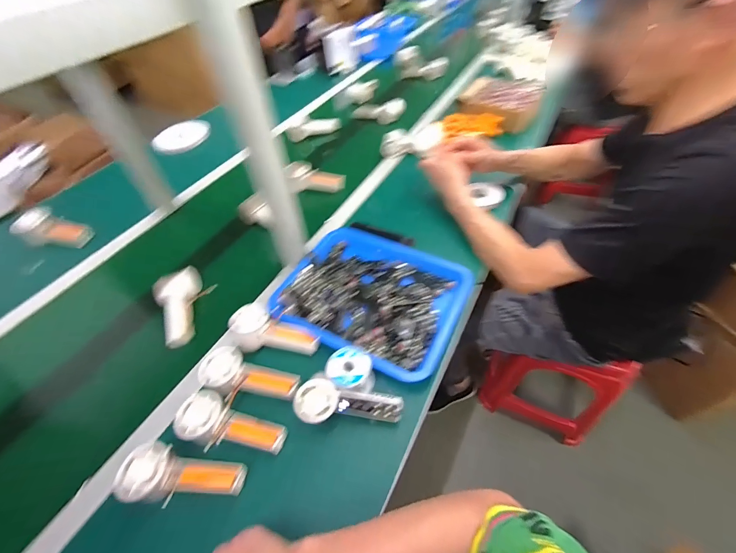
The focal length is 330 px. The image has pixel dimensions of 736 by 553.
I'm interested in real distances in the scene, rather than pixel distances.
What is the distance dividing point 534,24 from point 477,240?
1715mm

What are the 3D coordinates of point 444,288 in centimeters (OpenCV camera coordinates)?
(14.8, 2.3, 63.5)

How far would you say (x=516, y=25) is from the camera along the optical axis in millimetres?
1724

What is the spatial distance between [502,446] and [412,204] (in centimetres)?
97.9

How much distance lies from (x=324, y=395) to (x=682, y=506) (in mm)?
1334

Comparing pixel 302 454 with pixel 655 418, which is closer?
pixel 302 454

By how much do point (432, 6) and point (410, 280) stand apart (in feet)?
7.662

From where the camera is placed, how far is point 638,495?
114.2 cm

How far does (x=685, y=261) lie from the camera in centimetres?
59.3

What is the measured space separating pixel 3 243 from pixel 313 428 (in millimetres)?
917

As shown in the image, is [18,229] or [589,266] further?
[18,229]

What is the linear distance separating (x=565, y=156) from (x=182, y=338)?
98.5 centimetres

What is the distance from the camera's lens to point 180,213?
93.0 centimetres

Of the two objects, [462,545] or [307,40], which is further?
[307,40]

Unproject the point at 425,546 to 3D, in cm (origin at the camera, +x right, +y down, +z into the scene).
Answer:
(5.7, 26.7, 32.4)

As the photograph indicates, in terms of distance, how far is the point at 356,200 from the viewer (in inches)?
33.82

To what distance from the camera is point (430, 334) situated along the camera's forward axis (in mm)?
577

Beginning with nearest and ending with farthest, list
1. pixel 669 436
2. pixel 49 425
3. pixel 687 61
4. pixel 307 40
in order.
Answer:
pixel 687 61
pixel 49 425
pixel 669 436
pixel 307 40

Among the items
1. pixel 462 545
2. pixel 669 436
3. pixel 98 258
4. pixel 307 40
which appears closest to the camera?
pixel 462 545

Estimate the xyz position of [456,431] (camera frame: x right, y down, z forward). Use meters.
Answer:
(0.326, 0.569, 1.201)

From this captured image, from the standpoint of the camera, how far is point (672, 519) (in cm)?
106.0

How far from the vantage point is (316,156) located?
40.66 inches

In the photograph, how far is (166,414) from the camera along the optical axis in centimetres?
54.4
